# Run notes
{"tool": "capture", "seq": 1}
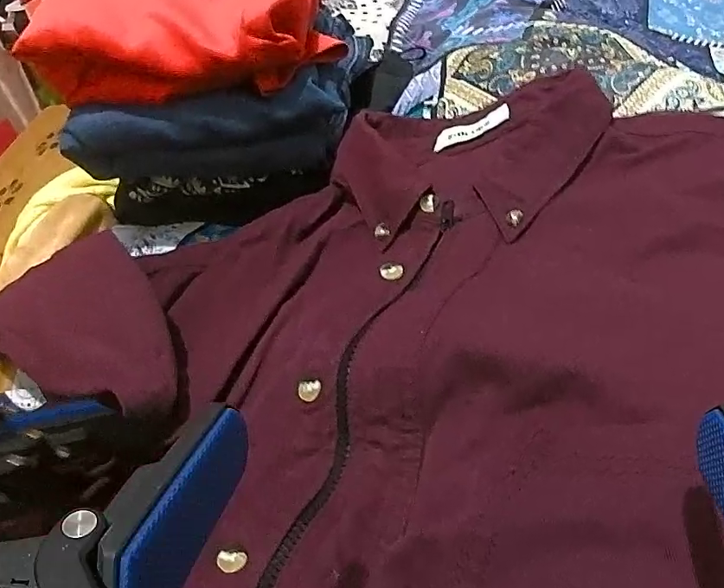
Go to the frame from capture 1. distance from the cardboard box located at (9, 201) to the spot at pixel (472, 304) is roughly 82.3cm
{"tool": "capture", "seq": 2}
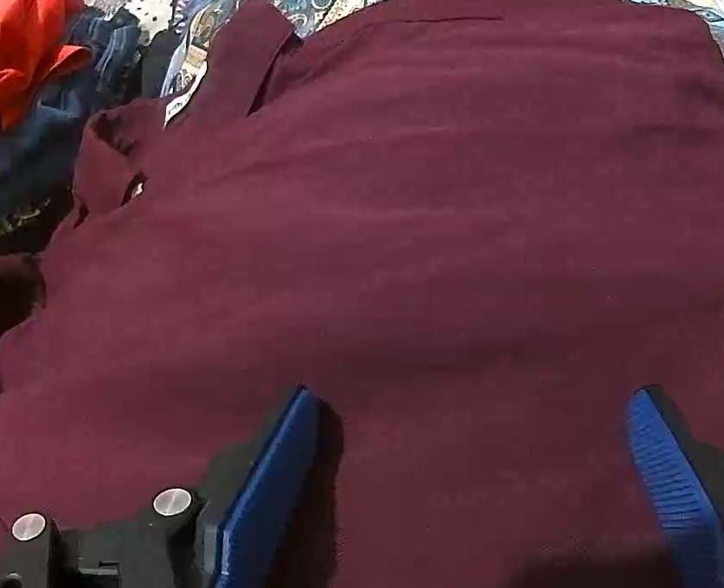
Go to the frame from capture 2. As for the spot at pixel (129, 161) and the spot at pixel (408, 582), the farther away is the spot at pixel (129, 161).
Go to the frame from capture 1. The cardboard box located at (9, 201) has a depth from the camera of 72.9cm.
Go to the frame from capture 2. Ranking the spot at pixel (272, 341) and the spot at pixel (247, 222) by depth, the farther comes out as the spot at pixel (247, 222).
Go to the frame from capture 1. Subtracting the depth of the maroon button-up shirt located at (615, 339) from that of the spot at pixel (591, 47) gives 20.9cm.
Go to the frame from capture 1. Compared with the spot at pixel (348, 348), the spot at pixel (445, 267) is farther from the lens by 4.6cm.
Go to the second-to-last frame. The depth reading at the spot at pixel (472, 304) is 22.5cm.
